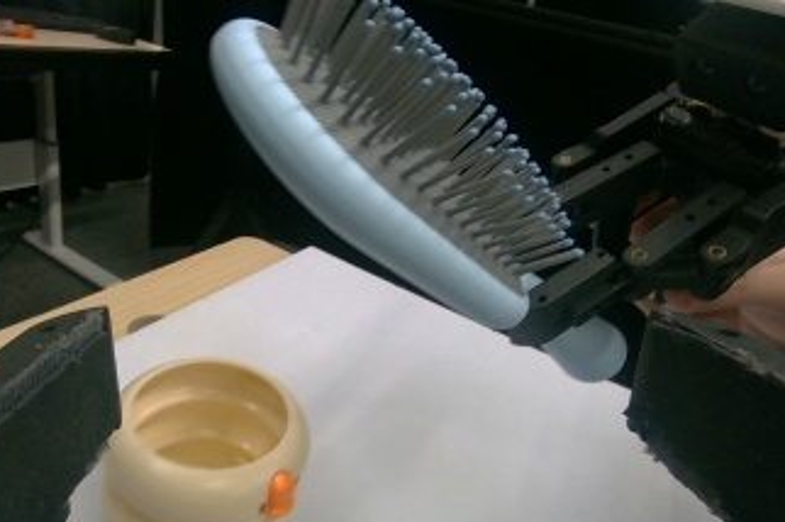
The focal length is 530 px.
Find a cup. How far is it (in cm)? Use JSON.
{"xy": [203, 479], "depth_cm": 23.0}
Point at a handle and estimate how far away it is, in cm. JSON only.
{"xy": [591, 350], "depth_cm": 21.7}
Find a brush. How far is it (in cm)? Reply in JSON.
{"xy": [396, 171], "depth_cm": 11.0}
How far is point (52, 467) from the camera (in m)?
0.071
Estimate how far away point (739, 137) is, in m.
0.191
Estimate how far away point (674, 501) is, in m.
0.414
